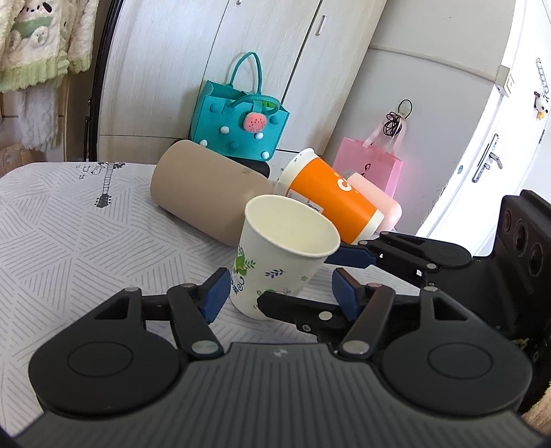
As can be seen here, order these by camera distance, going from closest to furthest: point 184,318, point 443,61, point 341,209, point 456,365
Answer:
point 456,365
point 184,318
point 341,209
point 443,61

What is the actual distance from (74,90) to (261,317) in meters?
1.096

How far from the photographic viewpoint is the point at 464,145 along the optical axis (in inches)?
27.02

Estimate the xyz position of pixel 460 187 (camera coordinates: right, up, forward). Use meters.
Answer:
(0.685, 0.091, 0.786)

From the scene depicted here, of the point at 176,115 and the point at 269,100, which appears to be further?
the point at 176,115

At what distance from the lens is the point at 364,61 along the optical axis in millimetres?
1076

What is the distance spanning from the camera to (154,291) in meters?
0.174

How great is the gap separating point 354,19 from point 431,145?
66.1 cm

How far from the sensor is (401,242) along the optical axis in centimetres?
19.1

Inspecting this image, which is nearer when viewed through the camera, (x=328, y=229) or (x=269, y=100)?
(x=328, y=229)

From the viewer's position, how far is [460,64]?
0.648m

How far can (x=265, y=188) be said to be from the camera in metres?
0.233

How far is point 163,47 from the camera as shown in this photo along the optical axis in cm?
65.4

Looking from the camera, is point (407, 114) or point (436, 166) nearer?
point (436, 166)

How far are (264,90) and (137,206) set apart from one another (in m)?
0.846

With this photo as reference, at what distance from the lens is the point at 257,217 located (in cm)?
18.2

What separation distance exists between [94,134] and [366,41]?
119.3 cm

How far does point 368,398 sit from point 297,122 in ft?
3.803

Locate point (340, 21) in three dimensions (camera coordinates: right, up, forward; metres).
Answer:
(0.266, 0.821, 0.863)

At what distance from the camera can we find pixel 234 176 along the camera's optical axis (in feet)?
0.731

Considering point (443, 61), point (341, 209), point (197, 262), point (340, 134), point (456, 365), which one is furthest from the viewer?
point (340, 134)

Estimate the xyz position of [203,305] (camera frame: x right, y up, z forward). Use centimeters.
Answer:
(-3.2, -4.0, 10.1)

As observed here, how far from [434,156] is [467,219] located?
0.417 m
